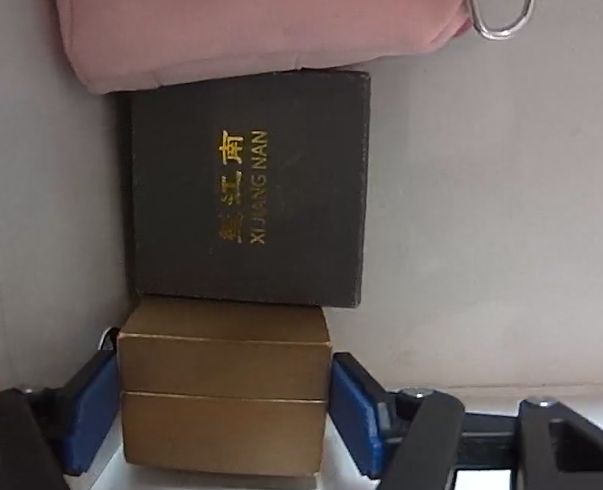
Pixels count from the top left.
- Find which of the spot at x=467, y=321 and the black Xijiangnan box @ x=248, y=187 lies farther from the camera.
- I think the spot at x=467, y=321.
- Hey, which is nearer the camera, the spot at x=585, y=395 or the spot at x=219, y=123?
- Should be the spot at x=219, y=123.
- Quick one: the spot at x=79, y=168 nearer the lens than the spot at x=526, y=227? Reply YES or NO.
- YES.
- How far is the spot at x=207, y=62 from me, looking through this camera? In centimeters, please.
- Approximately 14.8 cm.
